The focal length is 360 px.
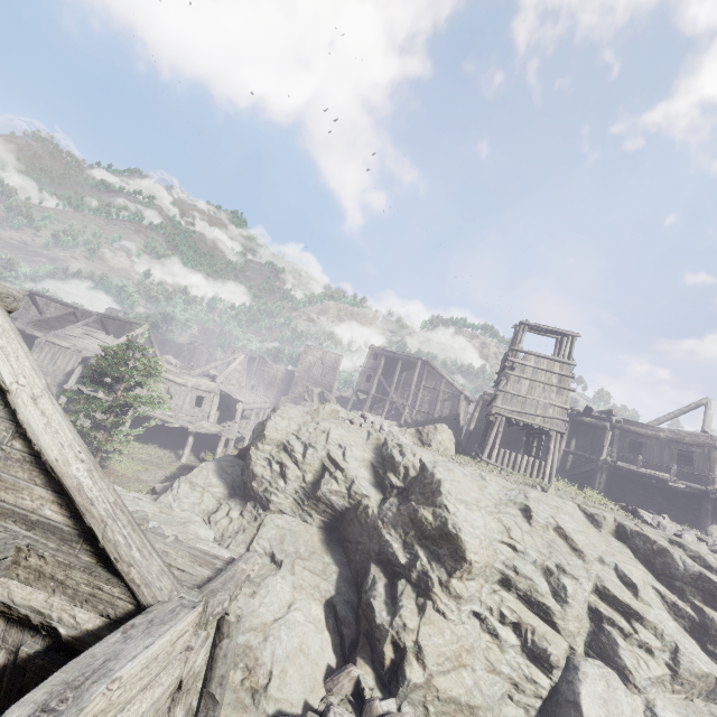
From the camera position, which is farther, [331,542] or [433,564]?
[331,542]

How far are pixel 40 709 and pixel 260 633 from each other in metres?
7.83

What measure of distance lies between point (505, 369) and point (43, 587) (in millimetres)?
20494

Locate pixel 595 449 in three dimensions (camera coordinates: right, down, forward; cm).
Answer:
(1609, 620, 2434)

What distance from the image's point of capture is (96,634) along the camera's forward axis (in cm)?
395

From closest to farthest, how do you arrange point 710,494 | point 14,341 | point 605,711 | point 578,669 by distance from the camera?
point 14,341 < point 605,711 < point 578,669 < point 710,494

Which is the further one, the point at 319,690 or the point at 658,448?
the point at 658,448

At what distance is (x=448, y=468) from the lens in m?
12.5

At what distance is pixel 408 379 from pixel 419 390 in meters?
2.00

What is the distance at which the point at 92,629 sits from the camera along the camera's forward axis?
3967 mm

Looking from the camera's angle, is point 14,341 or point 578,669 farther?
point 578,669

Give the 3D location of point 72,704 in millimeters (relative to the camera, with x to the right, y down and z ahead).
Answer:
(-1996, 2410, 2500)

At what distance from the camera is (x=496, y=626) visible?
963 centimetres

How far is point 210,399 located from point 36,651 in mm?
25457

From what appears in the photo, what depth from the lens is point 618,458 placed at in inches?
922

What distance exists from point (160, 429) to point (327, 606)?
2198 centimetres

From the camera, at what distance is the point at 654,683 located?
9570 millimetres

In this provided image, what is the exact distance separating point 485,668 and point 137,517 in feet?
30.1

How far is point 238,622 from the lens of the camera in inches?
241

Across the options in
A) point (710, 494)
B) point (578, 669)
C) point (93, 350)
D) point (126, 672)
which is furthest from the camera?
point (93, 350)

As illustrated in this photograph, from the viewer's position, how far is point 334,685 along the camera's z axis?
875cm

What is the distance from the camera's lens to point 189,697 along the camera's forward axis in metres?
4.25

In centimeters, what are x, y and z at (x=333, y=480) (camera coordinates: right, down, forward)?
(-94, 451, 1330)
